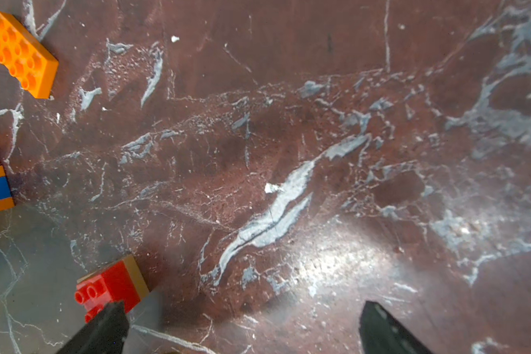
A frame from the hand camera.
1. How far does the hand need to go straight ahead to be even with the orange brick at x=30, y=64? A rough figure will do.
14 cm
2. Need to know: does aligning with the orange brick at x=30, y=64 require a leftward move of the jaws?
yes
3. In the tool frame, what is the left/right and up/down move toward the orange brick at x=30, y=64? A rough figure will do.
16 cm to the left, then 6 cm up
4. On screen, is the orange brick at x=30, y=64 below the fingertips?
no
